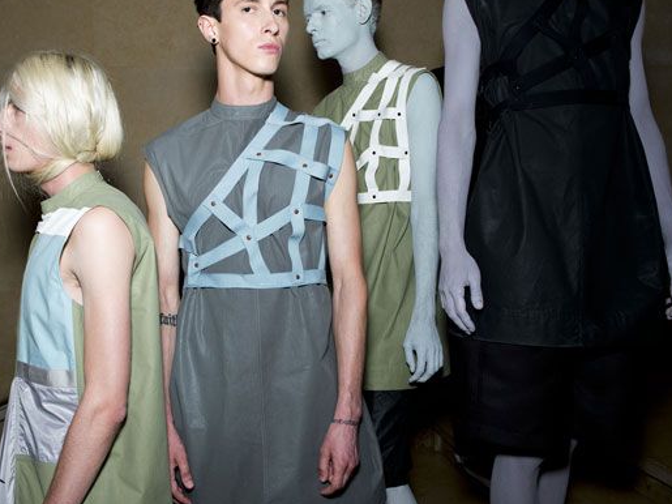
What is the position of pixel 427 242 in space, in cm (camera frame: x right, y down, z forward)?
(21, -2, 211)

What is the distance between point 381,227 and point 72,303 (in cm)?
102

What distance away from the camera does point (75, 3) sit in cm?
431

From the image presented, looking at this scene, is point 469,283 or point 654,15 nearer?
point 469,283

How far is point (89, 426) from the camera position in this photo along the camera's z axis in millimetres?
1365

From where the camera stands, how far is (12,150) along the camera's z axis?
4.94 ft

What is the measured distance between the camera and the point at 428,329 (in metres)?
2.03

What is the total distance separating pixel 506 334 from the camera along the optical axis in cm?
188

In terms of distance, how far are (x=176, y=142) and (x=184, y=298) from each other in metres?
0.33

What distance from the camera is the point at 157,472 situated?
59.3 inches

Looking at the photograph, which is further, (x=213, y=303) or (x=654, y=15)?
(x=654, y=15)

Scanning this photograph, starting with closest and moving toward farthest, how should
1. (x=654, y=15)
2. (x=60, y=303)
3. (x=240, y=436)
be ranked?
(x=60, y=303) < (x=240, y=436) < (x=654, y=15)

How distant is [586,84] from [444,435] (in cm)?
253

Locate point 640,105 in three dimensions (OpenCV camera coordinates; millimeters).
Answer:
(690, -335, 2076)

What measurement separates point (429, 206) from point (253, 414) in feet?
2.26

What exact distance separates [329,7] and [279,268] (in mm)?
894

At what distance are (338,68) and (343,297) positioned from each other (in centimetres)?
288

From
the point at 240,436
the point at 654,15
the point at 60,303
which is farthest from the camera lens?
the point at 654,15

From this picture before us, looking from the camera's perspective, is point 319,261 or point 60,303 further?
point 319,261

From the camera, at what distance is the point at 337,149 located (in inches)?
70.6

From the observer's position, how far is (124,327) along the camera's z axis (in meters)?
1.38

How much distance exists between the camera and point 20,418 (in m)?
1.49

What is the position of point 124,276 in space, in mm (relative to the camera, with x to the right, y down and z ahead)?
(-334, 38, 1390)
